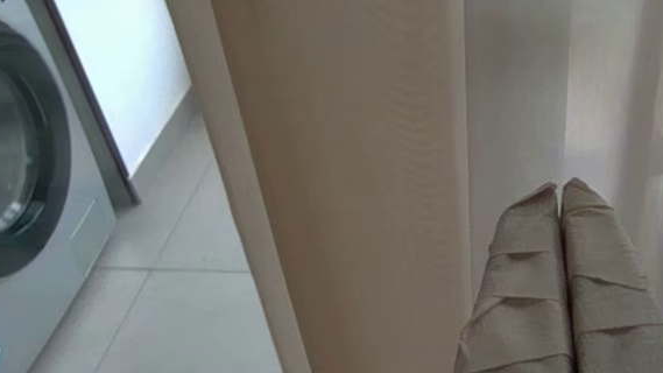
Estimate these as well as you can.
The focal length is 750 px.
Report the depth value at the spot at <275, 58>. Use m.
Approximately 0.351 meters.
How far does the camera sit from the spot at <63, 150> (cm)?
Approximately 166.8 centimeters.
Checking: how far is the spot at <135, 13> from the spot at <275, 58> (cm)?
Approximately 176.3 centimeters.
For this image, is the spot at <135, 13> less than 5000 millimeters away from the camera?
Yes.
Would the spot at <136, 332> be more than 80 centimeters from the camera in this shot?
Yes.
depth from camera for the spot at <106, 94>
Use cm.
Approximately 188.8 centimeters.
